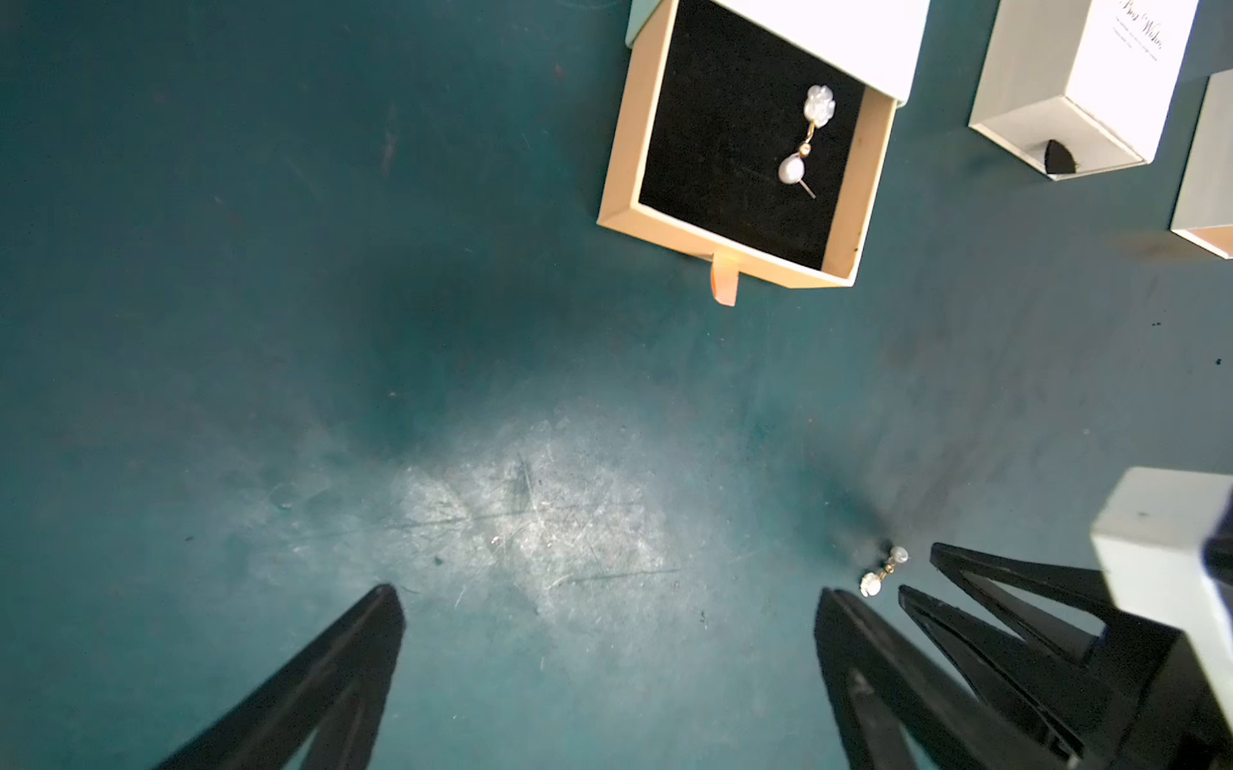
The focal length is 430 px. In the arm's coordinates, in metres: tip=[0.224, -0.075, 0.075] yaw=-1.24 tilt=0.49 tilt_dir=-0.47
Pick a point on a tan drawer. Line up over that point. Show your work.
Tan drawer: at (616, 166)
Going straight down, the gripper lands at: (548, 498)
Offset right in the picture ~ 0.023 m
Offset up in the picture ~ 0.107 m
Picture right, in the arm's axes = (cos(yaw), sin(yaw)) = (cos(-1.24), sin(-1.24)) = (0.325, -0.946)
Picture up, in the arm's axes = (-sin(yaw), cos(yaw)) = (0.946, 0.325)
Move = offset right * picture right + offset up * picture up = 0.023 * (0.325, -0.946) + 0.107 * (0.946, 0.325) = (0.109, 0.013) m
Target = tip + move = (0.224, -0.075) + (0.109, 0.013) = (0.333, -0.062) m
Length of the move = sqrt(0.109**2 + 0.013**2) = 0.110 m
Lined up already (within 0.02 m)? 0.110 >= 0.02, so no
